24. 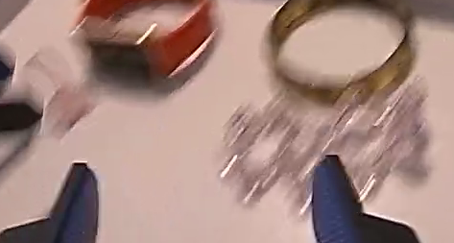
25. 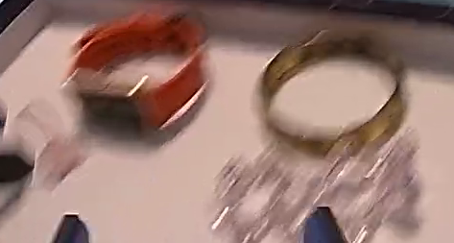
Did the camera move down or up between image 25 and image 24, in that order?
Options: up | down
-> down
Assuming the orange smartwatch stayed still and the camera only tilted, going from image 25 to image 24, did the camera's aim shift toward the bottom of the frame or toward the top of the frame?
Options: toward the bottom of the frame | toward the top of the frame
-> toward the bottom of the frame
